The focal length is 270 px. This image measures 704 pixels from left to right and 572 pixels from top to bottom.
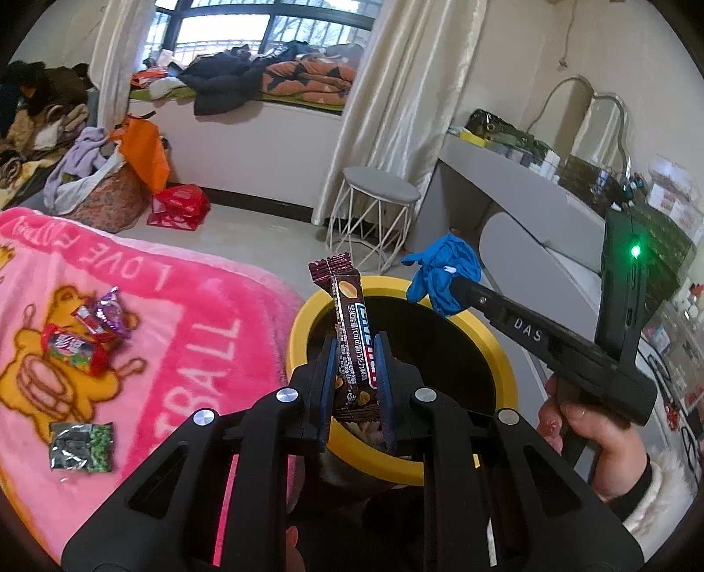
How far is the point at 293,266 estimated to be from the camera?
1223 mm

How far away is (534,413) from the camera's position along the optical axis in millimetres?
419

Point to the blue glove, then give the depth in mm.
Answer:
(445,271), 223 mm

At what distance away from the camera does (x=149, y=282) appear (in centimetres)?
26.5

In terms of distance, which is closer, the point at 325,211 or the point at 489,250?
the point at 489,250

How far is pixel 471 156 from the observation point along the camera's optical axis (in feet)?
2.994

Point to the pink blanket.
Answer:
(185, 317)

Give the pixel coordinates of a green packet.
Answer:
[82, 447]

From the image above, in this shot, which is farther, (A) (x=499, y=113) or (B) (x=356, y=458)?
(A) (x=499, y=113)

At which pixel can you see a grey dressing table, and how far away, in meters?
(528,207), 0.576 meters

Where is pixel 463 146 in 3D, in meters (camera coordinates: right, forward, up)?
(0.476, 0.985, 0.570)

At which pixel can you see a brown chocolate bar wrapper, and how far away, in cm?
[350, 339], 11.4 cm

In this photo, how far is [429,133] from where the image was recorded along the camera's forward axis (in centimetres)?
115.0

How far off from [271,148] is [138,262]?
122.1 cm

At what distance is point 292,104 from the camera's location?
3.739 ft

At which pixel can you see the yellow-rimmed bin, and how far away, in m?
[502,352], 0.312 m

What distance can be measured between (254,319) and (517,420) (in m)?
0.272

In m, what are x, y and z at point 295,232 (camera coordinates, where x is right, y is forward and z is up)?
(-0.312, 1.450, 0.263)

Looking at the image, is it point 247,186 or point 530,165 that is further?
point 247,186

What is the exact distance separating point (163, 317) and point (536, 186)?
31.42 inches

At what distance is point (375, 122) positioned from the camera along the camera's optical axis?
111.2 centimetres

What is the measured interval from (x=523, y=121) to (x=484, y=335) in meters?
1.481

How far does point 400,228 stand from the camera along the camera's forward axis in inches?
50.80
